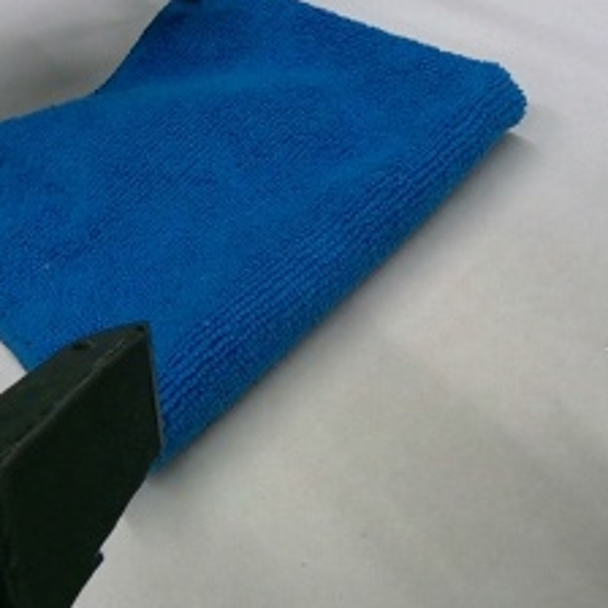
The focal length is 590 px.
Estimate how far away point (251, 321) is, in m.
0.147
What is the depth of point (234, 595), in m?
0.128
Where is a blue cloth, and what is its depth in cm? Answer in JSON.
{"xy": [191, 202], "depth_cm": 18.0}
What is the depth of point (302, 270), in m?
0.153
